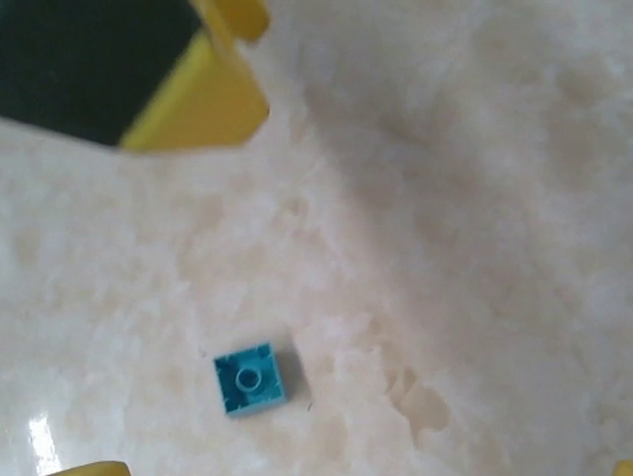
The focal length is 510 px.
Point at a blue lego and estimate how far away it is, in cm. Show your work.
Position in the image: (247, 373)
Edge pixels: (242, 351), (257, 410)
Size in pixels = sqrt((257 - 242)**2 + (410 - 351)**2) = 61 px
Actual size ~ 3.3 cm
Depth = focal length * actual size / size in pixels = 510 * 3.3 / 61 = 27.6 cm
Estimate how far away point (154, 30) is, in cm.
10.4
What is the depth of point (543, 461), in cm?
28.8
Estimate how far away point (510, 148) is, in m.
0.366
